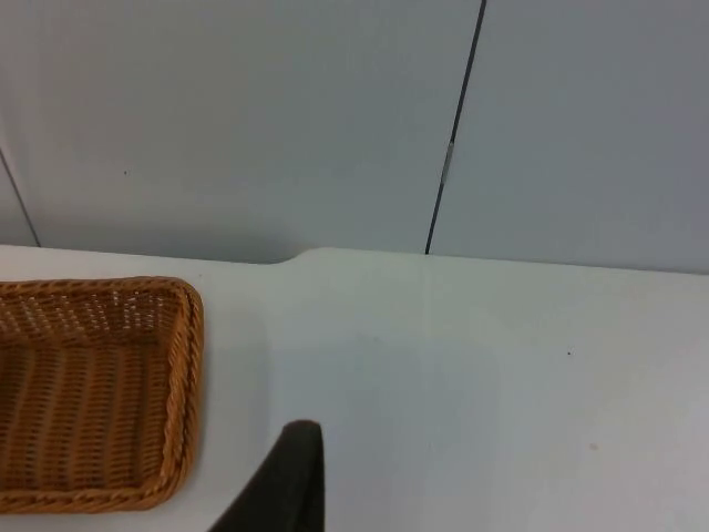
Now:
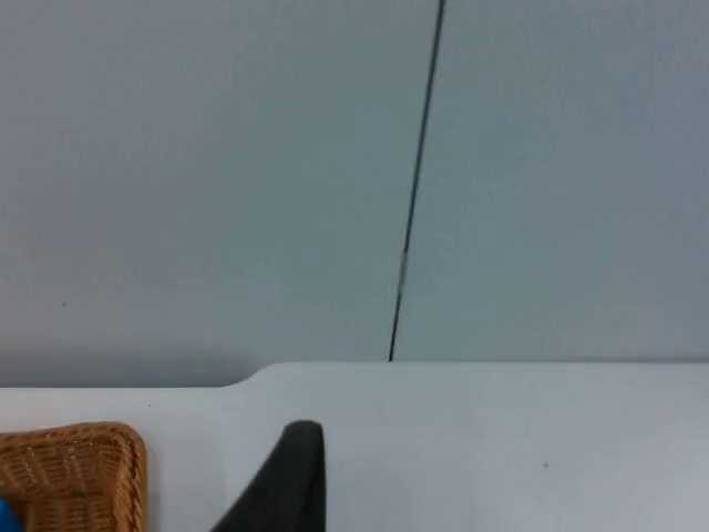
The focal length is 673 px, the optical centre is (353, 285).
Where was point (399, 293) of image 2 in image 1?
[443, 182]
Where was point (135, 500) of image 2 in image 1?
[193, 344]
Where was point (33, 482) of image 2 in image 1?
[95, 328]
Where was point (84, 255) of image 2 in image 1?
[149, 121]
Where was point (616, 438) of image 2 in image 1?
[637, 336]
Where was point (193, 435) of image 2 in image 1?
[239, 303]
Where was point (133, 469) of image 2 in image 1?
[191, 318]
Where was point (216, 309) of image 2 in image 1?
[267, 187]
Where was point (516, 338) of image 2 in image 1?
[550, 238]
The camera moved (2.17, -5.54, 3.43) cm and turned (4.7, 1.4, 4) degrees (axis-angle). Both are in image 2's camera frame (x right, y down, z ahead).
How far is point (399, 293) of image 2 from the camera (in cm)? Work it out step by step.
Same point in image 1: (443, 182)
Lens distortion: small
Corrected for the turn = (443, 182) rotated by (-4.7, -1.4, -4) degrees = (420, 233)
Parallax in y = 233 - 293 = -60 px
Pixels from centre = 233 - 285 = -52 px
Depth = (focal length · move down - pixels from centre · move ahead) / parallax = (673 · (-5.54) - (-52) · 3.43) / (-60) = (-3728.42 - (-178.36)) / (-60) = -3550.06 / (-60) = 59.2 cm
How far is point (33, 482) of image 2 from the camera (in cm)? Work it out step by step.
Same point in image 1: (95, 328)
Lens distortion: small
Corrected for the turn = (95, 328) rotated by (-4.7, -1.4, -4) degrees = (79, 403)
Parallax in y = 403 - 482 = -79 px
Pixels from centre = 403 - 285 = 118 px
Depth = (focal length · move down - pixels from centre · move ahead) / parallax = (673 · (-5.54) - 118 · 3.43) / (-79) = (-3728.42 - 404.74) / (-79) = -4133.16 / (-79) = 52.3 cm
